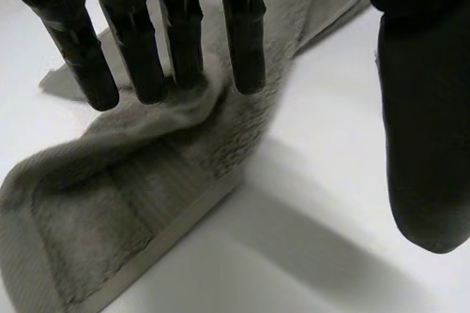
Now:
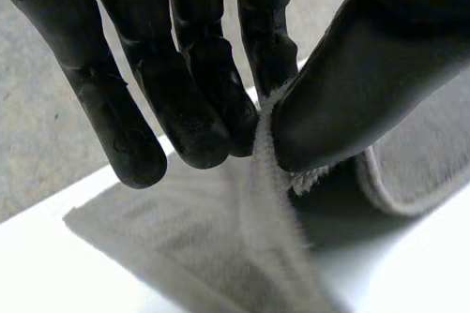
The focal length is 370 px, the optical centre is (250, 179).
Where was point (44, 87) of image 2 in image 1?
out of view
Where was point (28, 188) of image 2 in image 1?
out of view
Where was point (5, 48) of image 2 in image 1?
out of view
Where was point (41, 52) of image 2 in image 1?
out of view
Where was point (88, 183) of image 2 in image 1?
out of view
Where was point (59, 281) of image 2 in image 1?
out of view
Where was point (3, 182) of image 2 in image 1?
out of view
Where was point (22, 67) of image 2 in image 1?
out of view
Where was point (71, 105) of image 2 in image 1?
out of view
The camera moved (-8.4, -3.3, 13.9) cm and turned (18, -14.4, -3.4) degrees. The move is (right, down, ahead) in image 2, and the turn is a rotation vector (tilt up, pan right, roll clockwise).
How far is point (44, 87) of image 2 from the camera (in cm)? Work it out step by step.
Same point in image 1: out of view, so can't triangulate
Estimated depth ~ 52.9 cm
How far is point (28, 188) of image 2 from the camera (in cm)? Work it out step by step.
Same point in image 1: out of view, so can't triangulate
Estimated depth ~ 54.7 cm
